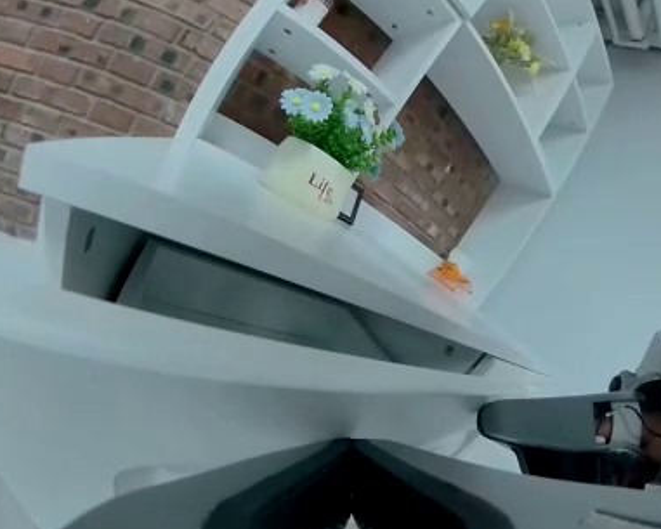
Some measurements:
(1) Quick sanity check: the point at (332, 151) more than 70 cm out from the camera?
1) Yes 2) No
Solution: 2
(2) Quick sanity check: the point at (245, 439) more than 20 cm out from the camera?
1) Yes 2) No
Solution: 2
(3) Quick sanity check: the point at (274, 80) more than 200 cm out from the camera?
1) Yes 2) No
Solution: 2
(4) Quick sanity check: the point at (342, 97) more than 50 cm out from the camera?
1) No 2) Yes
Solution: 1
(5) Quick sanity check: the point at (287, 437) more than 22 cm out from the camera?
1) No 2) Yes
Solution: 1
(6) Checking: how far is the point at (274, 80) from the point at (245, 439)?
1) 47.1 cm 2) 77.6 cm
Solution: 2
